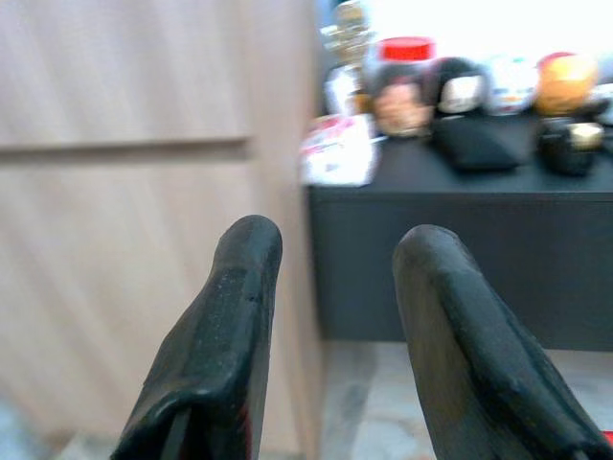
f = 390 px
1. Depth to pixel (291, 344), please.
54.1 centimetres
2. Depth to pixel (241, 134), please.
37.0 centimetres
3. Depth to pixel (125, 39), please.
32.8 centimetres
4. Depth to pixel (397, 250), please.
10.4 centimetres
